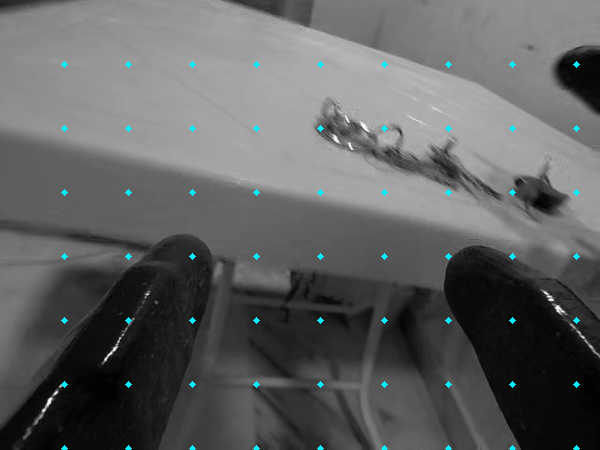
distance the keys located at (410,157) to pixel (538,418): 19.4 centimeters
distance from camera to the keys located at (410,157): 24.2 centimeters
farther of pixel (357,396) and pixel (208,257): Pixel (357,396)
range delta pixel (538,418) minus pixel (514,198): -20.0 centimeters
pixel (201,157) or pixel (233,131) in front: Pixel (201,157)
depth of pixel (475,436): 83.1 centimeters
